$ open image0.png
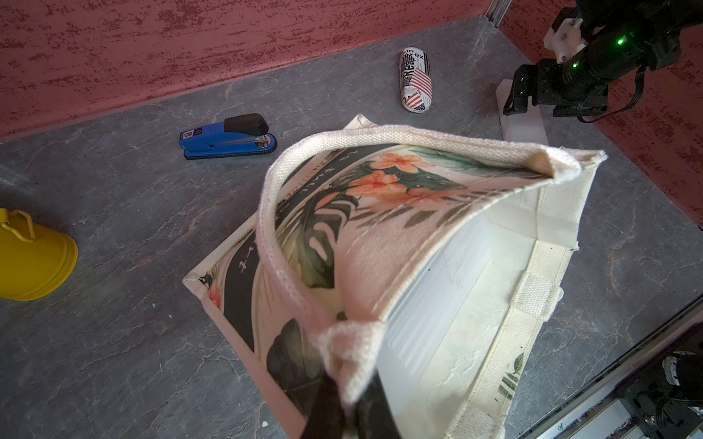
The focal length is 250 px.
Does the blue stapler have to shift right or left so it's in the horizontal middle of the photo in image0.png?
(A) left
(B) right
B
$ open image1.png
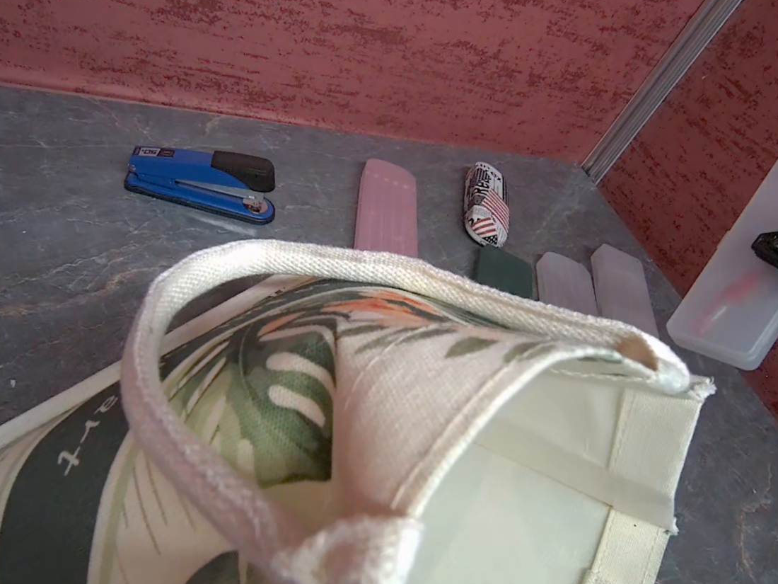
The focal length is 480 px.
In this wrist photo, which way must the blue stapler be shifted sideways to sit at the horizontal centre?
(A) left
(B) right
B
